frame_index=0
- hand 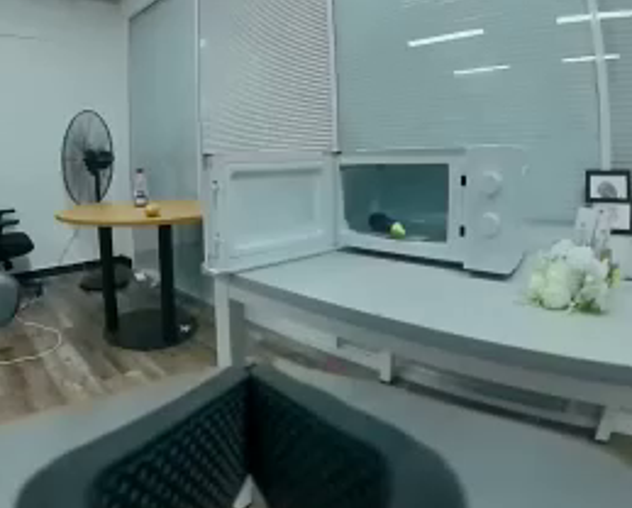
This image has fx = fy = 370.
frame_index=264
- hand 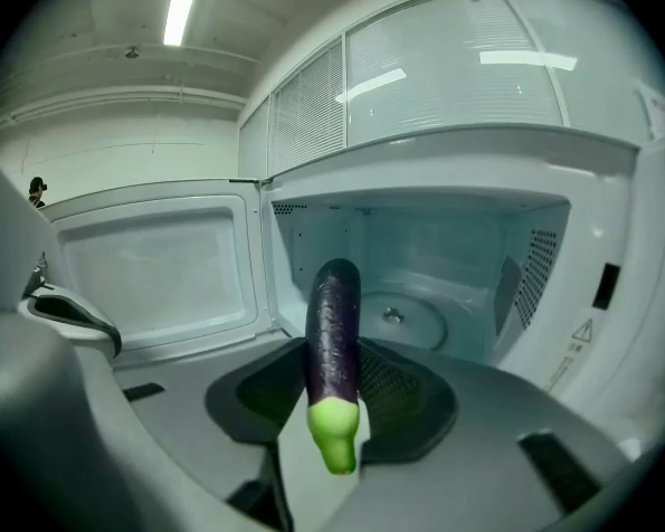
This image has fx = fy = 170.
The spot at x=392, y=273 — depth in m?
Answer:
approximately 0.40 m
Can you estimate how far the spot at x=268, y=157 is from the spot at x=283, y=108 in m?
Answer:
approximately 0.50 m
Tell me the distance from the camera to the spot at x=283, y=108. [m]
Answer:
approximately 1.18 m
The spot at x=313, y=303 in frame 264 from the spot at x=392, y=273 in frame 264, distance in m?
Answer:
approximately 0.32 m
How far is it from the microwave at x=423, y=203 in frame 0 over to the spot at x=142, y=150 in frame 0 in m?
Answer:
approximately 2.59 m
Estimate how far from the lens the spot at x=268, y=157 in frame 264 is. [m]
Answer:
approximately 1.49 m
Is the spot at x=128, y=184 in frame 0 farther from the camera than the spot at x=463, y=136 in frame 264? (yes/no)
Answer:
yes
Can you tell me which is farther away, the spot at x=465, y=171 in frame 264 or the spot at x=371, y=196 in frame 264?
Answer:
the spot at x=371, y=196 in frame 264
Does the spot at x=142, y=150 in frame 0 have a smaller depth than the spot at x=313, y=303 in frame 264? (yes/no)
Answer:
no
